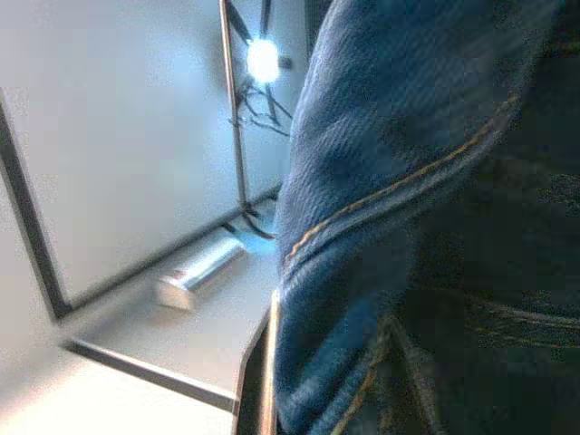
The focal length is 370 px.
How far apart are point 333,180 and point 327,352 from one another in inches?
1.13

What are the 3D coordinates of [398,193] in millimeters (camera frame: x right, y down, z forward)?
(17, -4, 59)

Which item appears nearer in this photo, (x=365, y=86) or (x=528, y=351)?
(x=365, y=86)

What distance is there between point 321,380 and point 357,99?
0.153 ft

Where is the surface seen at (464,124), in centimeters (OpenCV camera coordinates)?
(2.9, -1.5, 6.1)

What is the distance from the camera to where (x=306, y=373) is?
0.06 m

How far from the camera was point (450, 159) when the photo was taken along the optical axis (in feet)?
0.20

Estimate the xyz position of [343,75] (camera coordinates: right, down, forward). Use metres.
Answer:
(0.009, -0.024, 0.062)

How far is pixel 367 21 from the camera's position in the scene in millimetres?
61

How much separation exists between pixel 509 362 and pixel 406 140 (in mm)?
68

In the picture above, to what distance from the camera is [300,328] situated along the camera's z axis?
0.06m

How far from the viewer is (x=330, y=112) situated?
63 mm

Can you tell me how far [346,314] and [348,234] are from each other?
15mm

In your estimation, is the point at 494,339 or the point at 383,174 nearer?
the point at 383,174

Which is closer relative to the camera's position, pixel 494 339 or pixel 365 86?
pixel 365 86

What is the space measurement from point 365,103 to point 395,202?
0.02 metres

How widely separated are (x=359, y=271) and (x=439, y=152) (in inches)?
0.93

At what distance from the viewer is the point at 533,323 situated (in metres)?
0.09

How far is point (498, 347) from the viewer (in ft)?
0.30

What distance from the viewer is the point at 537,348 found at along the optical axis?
0.09 m

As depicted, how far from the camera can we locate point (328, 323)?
0.06 meters
